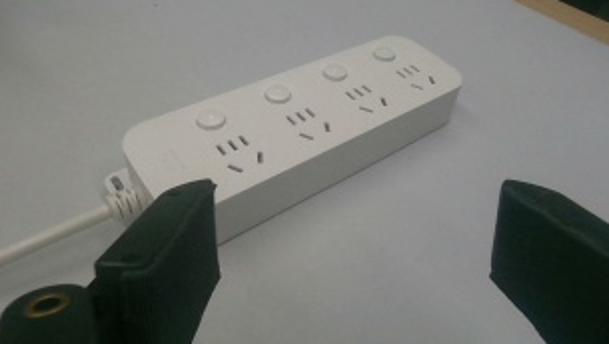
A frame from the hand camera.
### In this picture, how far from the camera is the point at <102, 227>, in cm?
21.2 cm

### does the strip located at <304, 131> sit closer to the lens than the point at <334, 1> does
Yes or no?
yes

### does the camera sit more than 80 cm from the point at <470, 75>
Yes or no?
no

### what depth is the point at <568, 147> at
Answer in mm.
288 mm

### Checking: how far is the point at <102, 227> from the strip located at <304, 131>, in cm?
11.1 cm

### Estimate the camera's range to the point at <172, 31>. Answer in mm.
340 mm

